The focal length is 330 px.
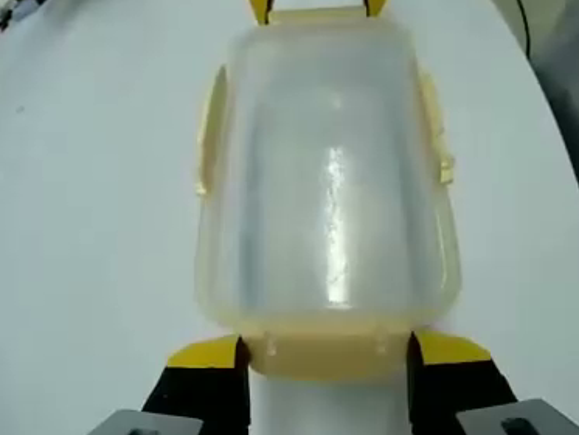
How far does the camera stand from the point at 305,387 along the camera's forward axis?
17.7 centimetres

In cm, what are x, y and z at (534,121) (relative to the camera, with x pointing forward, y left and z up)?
(20.4, -19.7, 7.3)

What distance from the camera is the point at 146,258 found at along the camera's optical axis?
0.220m

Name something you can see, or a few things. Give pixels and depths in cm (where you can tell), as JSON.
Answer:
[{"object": "yellow latch", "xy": [328, 356], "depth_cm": 11.6}, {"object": "clear plastic food container", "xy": [326, 199]}, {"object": "white bench", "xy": [53, 213], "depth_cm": 25.1}]

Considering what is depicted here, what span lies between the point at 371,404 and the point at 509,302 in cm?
10.6

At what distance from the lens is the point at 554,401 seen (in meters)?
0.139

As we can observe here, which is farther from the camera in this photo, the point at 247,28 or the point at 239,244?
the point at 247,28

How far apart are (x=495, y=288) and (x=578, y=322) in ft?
0.248

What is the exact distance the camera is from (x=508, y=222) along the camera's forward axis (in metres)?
0.185

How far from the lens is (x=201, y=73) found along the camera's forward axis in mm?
272

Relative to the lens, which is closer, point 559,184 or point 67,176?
point 559,184

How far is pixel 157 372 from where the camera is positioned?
0.193 metres

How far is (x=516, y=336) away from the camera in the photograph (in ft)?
0.529

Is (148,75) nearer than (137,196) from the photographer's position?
No

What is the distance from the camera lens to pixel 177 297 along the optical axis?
20.7 cm

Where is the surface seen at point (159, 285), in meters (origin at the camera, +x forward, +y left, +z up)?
(0.212, 0.090, -0.048)

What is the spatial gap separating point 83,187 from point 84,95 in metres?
0.123

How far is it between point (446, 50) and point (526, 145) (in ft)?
0.366
